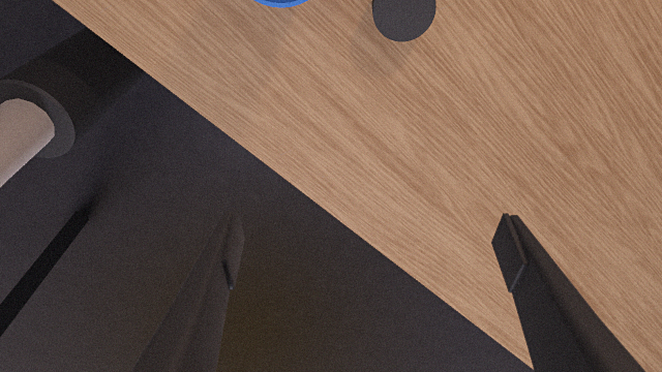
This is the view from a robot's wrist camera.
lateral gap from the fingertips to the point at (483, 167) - right by 155 millimeters
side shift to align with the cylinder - right by 50 millimeters
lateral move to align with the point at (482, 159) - right by 151 millimeters
